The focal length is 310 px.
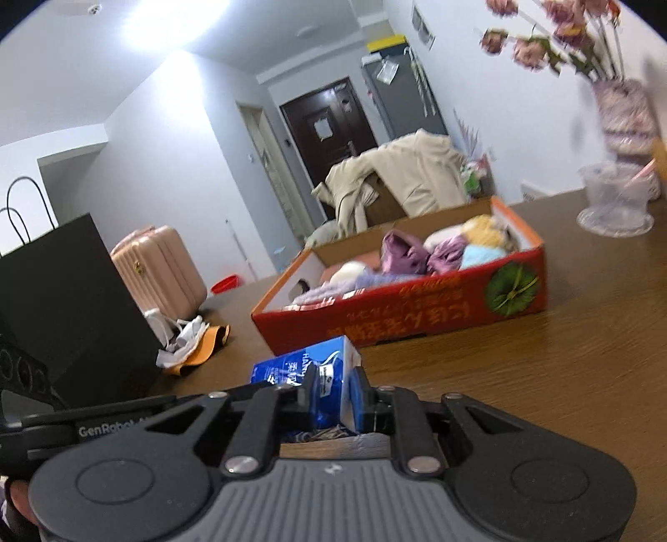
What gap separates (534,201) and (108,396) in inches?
34.42

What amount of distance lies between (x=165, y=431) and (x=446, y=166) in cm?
114.8

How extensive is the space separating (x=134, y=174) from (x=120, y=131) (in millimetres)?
599

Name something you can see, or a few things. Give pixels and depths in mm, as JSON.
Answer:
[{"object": "pack", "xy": [335, 392], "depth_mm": 135}, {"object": "desk", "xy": [542, 375], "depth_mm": 208}]

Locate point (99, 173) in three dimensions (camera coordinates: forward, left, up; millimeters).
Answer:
(2760, 2938, 1571)

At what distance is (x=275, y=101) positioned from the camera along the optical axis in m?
4.122

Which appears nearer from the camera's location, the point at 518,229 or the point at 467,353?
the point at 467,353

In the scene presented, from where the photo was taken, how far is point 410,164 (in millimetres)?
1044

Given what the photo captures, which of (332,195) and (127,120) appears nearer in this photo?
(332,195)

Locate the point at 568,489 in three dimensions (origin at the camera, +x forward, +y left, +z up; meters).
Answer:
(0.038, -0.045, -0.037)

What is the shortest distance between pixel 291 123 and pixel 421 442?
514.3 centimetres

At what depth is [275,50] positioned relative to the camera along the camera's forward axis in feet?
10.089

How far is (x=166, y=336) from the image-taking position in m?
0.601

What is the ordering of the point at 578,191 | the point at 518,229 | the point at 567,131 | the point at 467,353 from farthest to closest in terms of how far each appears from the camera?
1. the point at 567,131
2. the point at 578,191
3. the point at 518,229
4. the point at 467,353

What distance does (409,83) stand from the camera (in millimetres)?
2375

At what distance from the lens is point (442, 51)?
1.472 m

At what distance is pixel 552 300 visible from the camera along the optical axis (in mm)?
276

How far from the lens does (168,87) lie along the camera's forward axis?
2.228 metres
